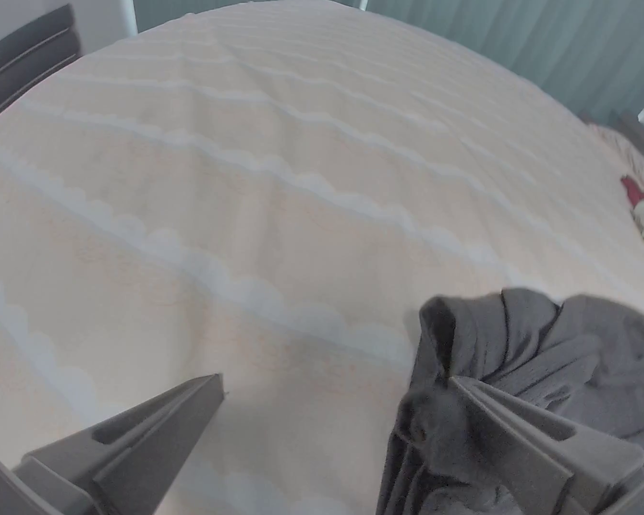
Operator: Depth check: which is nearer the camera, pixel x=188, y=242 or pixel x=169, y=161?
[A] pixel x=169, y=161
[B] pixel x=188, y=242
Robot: [B] pixel x=188, y=242
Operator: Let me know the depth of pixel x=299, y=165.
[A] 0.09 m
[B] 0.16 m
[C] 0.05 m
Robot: [B] 0.16 m
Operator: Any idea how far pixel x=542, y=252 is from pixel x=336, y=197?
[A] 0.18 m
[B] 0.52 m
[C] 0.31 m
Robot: [A] 0.18 m
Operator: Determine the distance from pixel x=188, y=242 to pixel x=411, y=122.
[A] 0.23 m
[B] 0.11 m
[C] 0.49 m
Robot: [A] 0.23 m
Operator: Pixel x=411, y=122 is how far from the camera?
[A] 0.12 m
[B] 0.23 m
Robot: [B] 0.23 m
